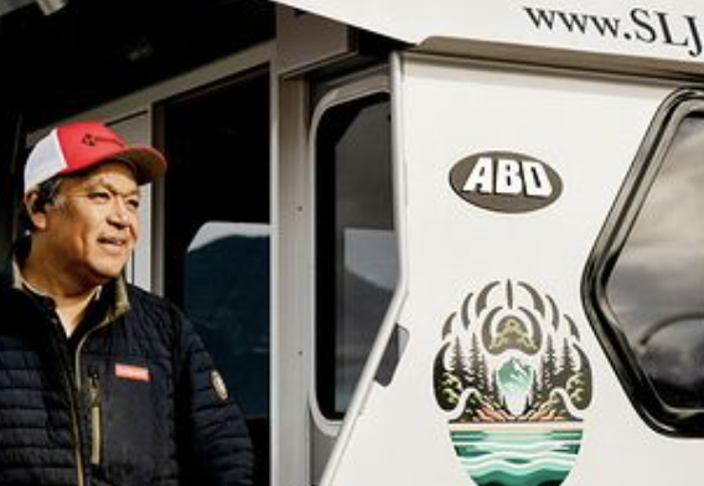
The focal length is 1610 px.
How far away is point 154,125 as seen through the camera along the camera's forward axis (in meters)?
4.60

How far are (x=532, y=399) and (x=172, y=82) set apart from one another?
1.51 metres

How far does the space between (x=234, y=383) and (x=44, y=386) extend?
3.42 feet

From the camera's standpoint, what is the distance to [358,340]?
154 inches

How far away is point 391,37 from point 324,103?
44 cm

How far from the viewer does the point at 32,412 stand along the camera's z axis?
349 cm

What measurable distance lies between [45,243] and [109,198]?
179mm

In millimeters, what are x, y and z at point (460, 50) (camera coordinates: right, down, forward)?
(245, -435, 3642)

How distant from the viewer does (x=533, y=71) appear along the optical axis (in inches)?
148

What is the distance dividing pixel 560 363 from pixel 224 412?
0.78m

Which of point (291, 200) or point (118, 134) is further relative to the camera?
point (118, 134)

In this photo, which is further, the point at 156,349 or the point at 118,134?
the point at 118,134

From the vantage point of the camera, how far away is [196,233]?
460 cm

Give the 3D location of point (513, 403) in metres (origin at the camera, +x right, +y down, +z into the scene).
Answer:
(0.36, 0.36, 3.58)

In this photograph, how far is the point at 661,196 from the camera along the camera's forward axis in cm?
388

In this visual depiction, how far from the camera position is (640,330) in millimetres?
3784

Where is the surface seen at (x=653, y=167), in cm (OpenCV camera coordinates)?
(72, -18, 386)

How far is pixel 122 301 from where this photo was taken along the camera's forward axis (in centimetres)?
364

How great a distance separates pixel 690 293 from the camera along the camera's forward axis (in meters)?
3.88

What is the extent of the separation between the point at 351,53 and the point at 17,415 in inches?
43.9

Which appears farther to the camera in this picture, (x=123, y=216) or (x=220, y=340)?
(x=220, y=340)
